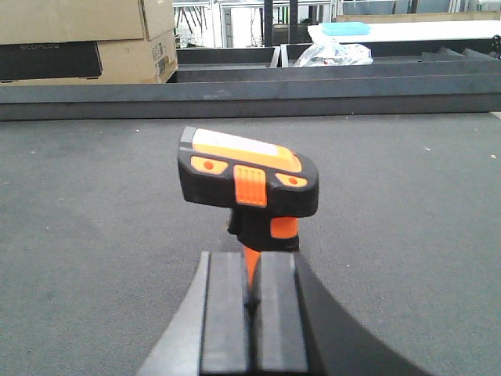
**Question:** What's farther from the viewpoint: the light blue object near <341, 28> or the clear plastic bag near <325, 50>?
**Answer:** The light blue object

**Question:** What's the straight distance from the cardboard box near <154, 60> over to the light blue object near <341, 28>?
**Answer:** Roughly 156.9 cm

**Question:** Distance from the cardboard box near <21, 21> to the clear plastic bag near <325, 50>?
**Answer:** Roughly 109.7 cm

